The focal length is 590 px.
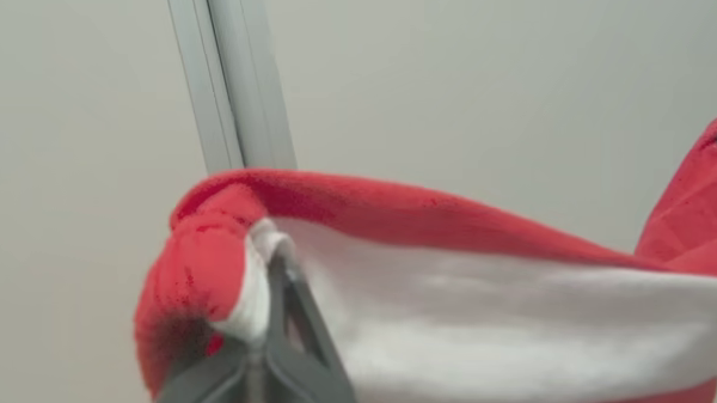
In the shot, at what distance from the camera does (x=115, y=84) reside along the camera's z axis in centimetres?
37.0

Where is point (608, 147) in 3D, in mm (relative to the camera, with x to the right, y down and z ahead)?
(240, -51, 614)

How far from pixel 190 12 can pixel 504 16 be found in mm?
283

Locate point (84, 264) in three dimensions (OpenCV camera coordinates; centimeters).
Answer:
(-17.4, 4.0, 35.1)

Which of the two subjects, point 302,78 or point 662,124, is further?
point 662,124

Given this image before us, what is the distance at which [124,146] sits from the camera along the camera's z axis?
0.370 meters

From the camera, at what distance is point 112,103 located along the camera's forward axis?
368 millimetres

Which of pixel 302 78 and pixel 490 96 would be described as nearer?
pixel 302 78

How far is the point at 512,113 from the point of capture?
0.548 metres

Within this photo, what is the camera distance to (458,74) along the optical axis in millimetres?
519

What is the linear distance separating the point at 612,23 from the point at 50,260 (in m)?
0.558

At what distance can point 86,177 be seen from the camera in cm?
35.6

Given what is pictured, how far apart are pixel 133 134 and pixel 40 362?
157 mm

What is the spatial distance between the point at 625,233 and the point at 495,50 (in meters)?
0.234

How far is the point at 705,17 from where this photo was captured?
699 millimetres

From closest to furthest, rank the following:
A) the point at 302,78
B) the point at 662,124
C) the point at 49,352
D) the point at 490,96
the point at 49,352, the point at 302,78, the point at 490,96, the point at 662,124

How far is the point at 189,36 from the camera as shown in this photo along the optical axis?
1.331 feet
